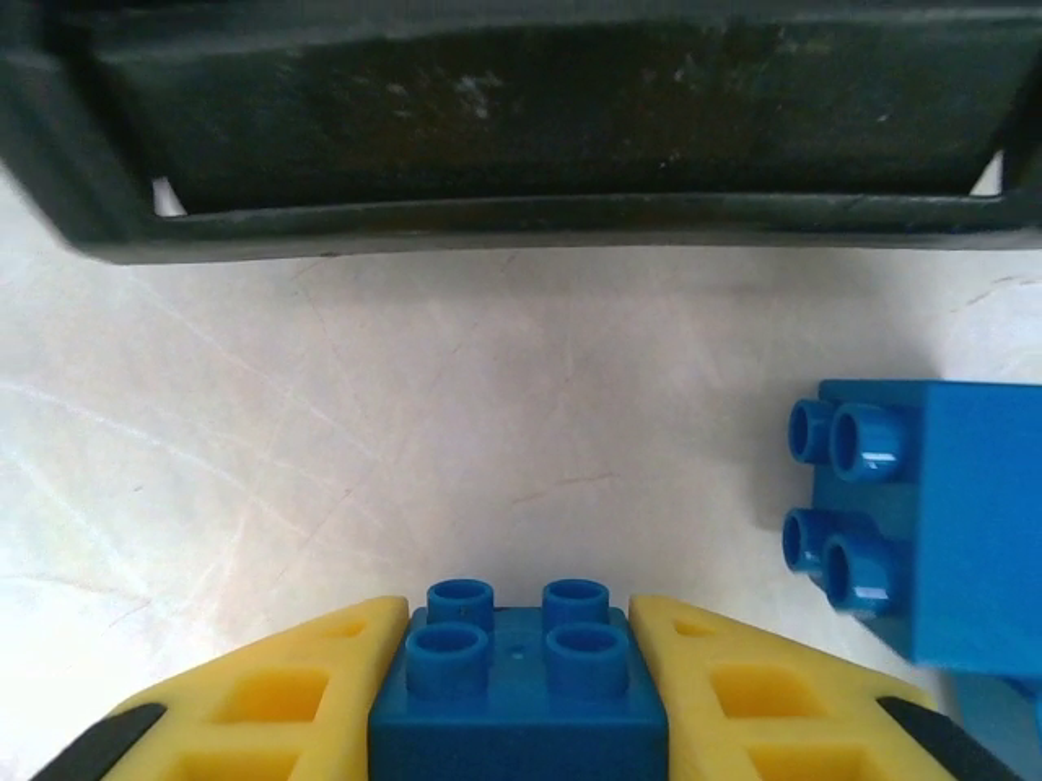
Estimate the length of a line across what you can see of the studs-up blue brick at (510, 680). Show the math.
Real span: about 3.2 cm
Edges: (385, 680), (652, 680)
Apparent span = 652 - 385 = 267 px
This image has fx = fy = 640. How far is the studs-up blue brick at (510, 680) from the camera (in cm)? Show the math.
Depth = focal length * real span / apparent span = 640 * 3.2 / 267 = 7.7 cm
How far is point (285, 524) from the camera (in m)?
0.107
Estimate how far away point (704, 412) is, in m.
0.100
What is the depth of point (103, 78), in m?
0.060
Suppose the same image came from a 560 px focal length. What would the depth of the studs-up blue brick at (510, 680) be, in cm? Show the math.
Depth = focal length * real span / apparent span = 560 * 3.2 / 267 = 6.7 cm
